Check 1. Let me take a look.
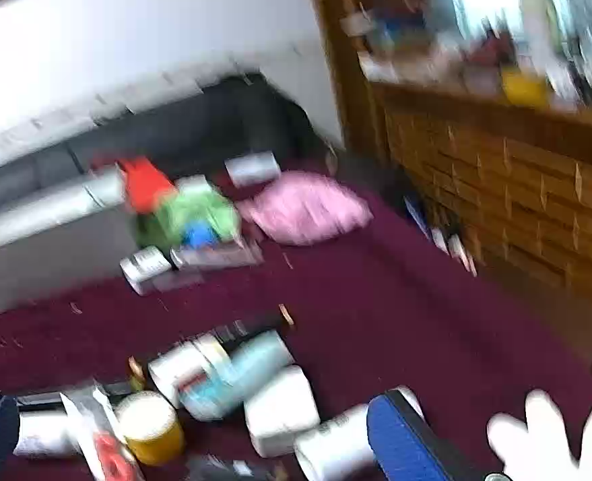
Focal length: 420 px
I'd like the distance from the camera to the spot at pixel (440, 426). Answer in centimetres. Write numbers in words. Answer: Twenty-five centimetres.
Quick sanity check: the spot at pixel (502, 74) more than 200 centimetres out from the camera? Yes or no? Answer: No.
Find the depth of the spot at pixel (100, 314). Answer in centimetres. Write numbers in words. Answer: Forty-two centimetres.
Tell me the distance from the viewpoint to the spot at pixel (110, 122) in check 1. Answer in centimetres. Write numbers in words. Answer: One hundred forty-three centimetres.
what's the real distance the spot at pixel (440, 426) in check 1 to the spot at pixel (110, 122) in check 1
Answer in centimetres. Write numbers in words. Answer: One hundred fifty-three centimetres.
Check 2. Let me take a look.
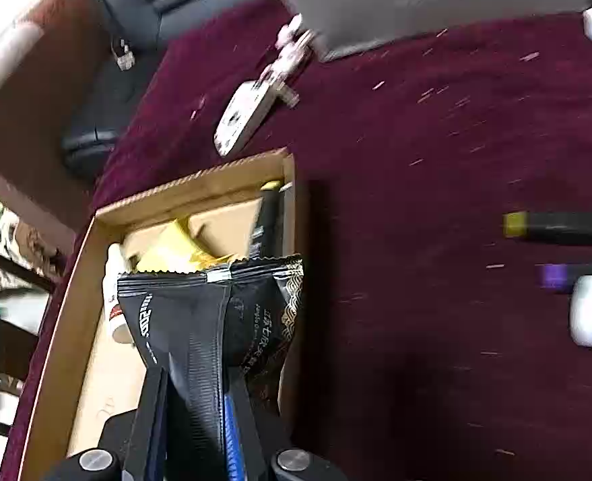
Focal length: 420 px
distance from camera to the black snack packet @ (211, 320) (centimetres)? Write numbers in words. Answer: Twelve centimetres.
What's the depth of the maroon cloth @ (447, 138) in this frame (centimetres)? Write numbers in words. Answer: Twenty-seven centimetres.
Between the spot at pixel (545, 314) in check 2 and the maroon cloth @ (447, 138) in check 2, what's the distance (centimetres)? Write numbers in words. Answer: Fourteen centimetres.
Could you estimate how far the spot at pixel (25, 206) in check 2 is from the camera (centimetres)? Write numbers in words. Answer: One hundred twelve centimetres.
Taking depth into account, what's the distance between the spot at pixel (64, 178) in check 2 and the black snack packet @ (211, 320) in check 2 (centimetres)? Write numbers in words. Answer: One hundred thirty-four centimetres.
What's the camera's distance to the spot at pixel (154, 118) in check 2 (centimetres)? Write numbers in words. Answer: Forty-six centimetres.
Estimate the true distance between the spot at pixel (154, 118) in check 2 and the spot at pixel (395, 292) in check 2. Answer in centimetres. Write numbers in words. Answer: Thirty-six centimetres.
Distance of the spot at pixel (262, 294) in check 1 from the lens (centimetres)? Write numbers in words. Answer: Forty-two centimetres.
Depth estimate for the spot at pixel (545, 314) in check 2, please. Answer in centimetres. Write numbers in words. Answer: Nineteen centimetres.
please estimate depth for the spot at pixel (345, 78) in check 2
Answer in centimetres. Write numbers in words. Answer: Thirty-five centimetres.
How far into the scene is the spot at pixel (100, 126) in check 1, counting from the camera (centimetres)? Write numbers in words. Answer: One hundred forty-one centimetres.
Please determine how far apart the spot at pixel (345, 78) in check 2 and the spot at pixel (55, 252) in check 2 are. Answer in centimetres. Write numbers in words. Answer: One hundred forty centimetres.
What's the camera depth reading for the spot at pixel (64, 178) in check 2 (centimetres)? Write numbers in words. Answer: One hundred twenty-two centimetres.
